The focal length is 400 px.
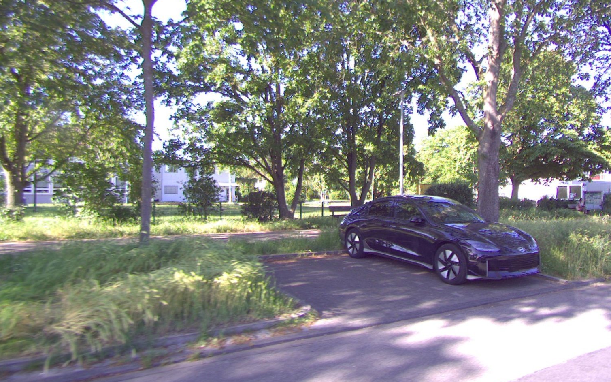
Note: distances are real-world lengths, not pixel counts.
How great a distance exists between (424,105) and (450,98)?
7.58 m

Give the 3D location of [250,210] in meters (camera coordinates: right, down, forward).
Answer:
(-2.34, 0.83, 17.34)

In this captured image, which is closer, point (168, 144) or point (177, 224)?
point (177, 224)

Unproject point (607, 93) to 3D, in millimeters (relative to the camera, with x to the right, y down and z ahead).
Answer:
(14705, -4540, 18781)

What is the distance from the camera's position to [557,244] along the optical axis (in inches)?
329

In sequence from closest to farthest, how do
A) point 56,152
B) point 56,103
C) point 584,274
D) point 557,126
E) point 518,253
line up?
point 518,253, point 584,274, point 56,103, point 56,152, point 557,126

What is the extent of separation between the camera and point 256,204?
17.3m

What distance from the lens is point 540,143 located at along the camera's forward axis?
24.4 metres

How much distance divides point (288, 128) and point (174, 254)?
41.9 feet

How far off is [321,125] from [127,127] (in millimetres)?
7738

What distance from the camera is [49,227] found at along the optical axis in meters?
12.4

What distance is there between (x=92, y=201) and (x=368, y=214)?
1029 cm

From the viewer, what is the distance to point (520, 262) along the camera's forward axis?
6696mm

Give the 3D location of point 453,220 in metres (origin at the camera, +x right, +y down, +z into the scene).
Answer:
(2.83, 0.54, 7.51)

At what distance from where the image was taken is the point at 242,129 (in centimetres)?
1510

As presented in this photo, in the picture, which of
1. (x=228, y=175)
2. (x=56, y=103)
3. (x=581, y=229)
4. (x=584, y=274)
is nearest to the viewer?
(x=584, y=274)

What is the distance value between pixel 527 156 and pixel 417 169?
1066cm

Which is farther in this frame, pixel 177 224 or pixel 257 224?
pixel 257 224

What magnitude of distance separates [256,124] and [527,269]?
8.49 m

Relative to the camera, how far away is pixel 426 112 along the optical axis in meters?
18.8

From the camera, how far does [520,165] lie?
26963 millimetres

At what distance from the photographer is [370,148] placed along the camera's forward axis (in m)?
16.0

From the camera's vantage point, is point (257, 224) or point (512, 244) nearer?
point (512, 244)
